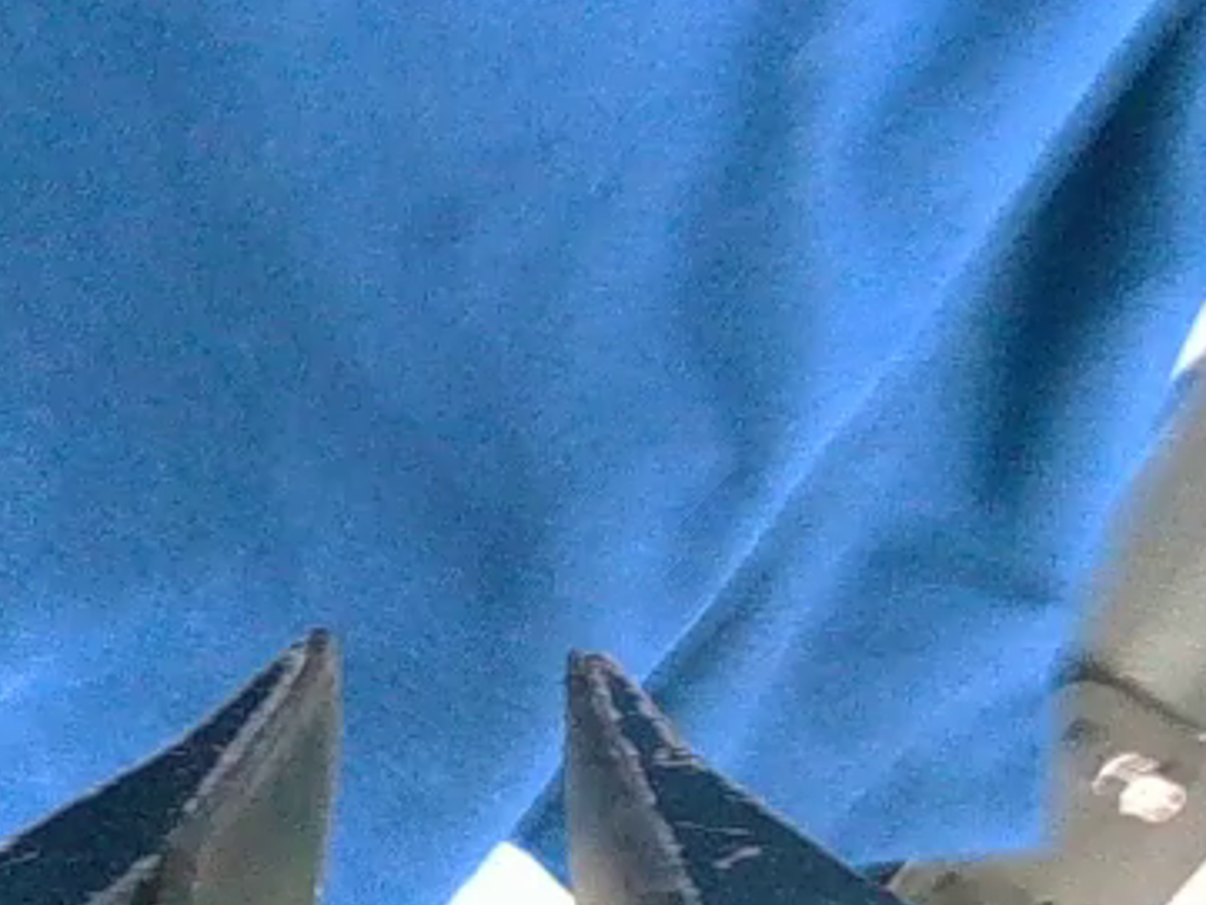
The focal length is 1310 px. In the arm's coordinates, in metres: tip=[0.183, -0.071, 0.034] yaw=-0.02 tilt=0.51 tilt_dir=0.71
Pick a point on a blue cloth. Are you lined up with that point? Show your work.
Blue cloth: pixel (275, 212)
Spot straight below the gripper: (401, 599)
Offset right in the picture ≈ -0.011 m
Offset up in the picture ≈ 0.050 m
Picture right, in the arm's axes = (cos(yaw), sin(yaw)) = (cos(-0.02), sin(-0.02)) = (1.000, -0.020)
Picture up, in the arm's axes = (-sin(yaw), cos(yaw)) = (0.020, 1.000)
Move = offset right × picture right + offset up × picture up = -0.011 × (1.000, -0.020) + 0.050 × (0.020, 1.000) = (-0.010, 0.050) m
Goal = tip + move = (0.183, -0.071) + (-0.010, 0.050) = (0.173, -0.021) m
Distance to move = √((-0.010)² + 0.050²) = 0.051 m
Lined up (within 0.02 m)? 0.051 ≥ 0.02, so no
